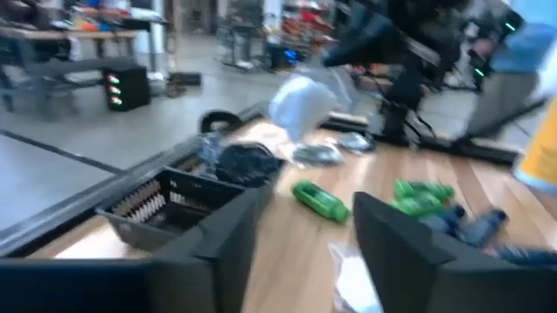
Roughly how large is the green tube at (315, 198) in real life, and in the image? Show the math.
Physical size ≈ 10.0 cm
Endpoints: (294, 185), (347, 218)
Size in the image = √((347 − 294)² + (218 − 185)²) = 62 px
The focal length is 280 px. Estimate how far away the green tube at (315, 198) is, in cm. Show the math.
Depth = focal length × physical size / size in the image = 280 × 10.0 / 62 = 45.2 cm
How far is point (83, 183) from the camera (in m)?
2.115
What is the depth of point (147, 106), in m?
3.965
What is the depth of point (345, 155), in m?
0.648
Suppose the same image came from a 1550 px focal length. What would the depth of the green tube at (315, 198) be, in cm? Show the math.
Depth = focal length × physical size / size in the image = 1550 × 10.0 / 62 = 250.0 cm
